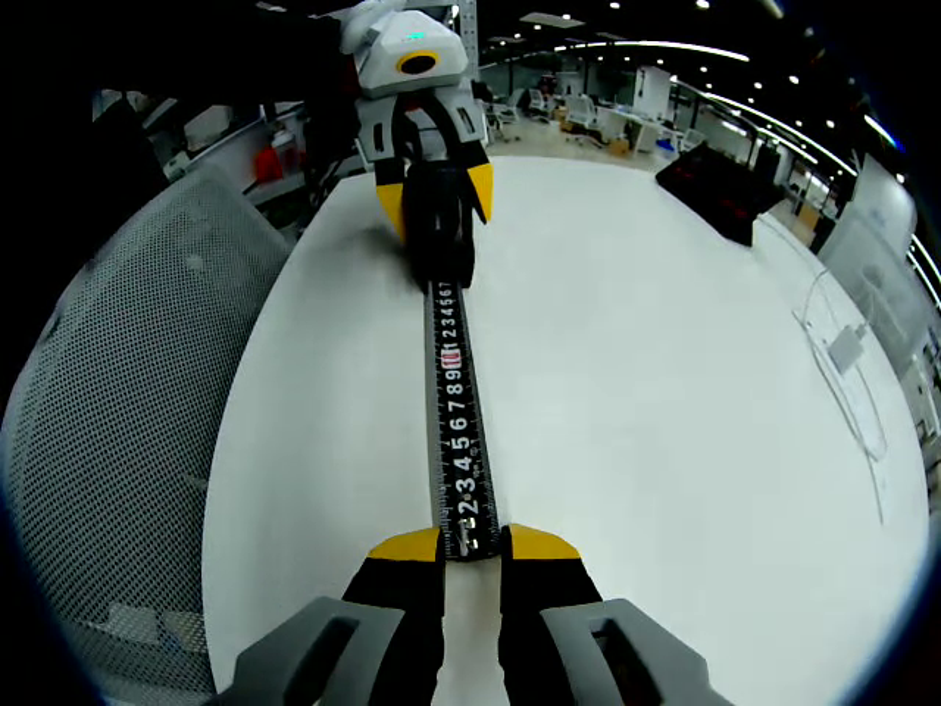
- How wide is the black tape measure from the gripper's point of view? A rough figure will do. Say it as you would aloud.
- one inch
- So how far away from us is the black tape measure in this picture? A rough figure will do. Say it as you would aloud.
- five inches
